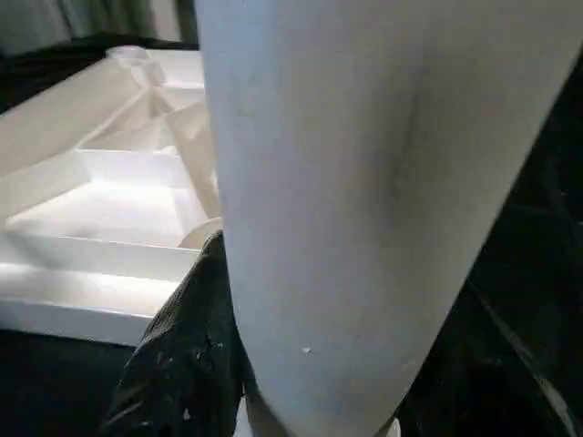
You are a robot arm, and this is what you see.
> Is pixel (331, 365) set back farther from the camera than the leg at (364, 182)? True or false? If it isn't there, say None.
True
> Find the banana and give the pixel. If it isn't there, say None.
None
